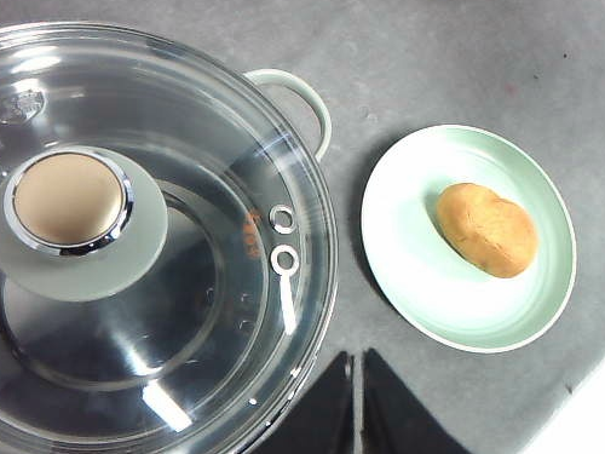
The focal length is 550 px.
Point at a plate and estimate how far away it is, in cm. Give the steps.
Pixel: (474, 311)
Opposite edges: (468, 127), (468, 350)
Span in pixels = 350 - 127 = 223 px
Physical span: about 20.3 cm
Distance from the camera = focal length * physical span / span in pixels = 550 * 20.3 / 223 = 50.1 cm
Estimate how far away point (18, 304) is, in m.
0.34
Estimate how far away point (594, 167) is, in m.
0.57
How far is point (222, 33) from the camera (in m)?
0.49
